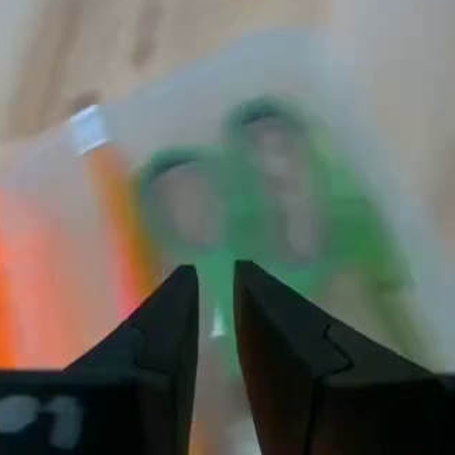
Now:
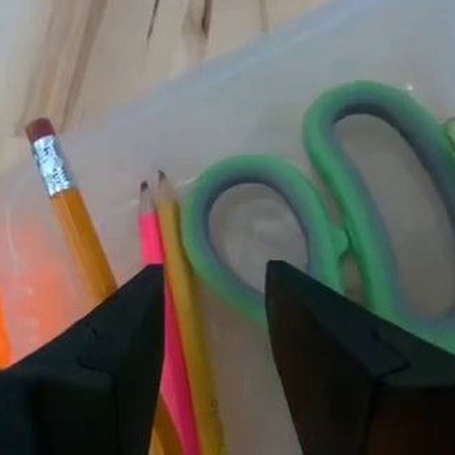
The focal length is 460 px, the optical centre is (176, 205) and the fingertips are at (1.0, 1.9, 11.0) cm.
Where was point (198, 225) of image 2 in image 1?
[147, 194]
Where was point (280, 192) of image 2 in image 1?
[204, 171]
